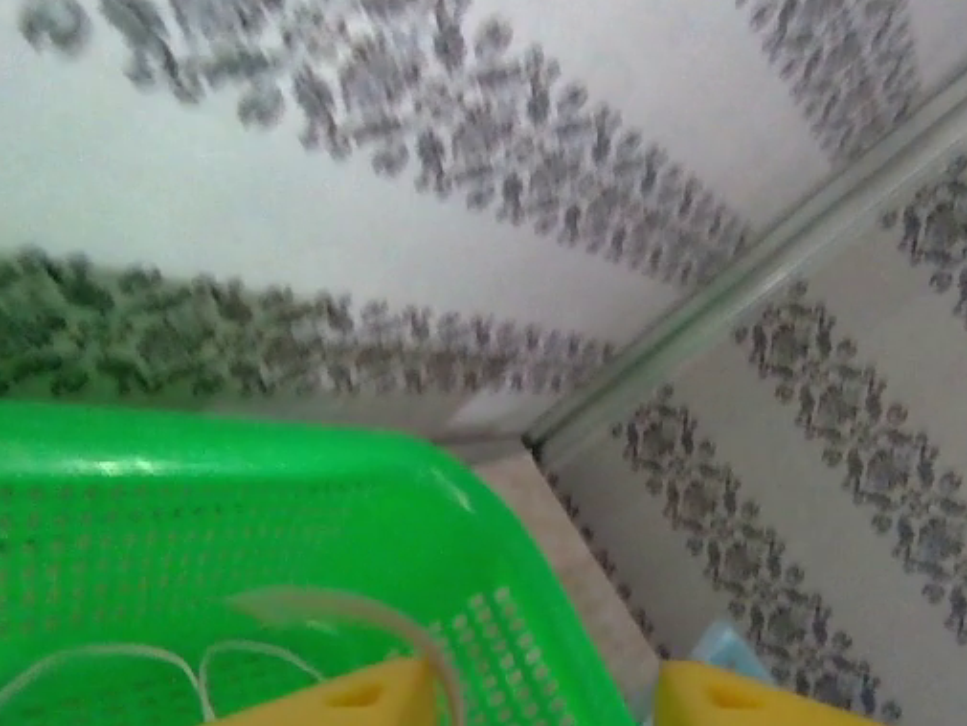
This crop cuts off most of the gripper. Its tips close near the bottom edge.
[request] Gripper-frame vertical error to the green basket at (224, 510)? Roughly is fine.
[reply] Down: 7 cm.
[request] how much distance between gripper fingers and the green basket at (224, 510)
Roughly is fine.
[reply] Approximately 20 cm.
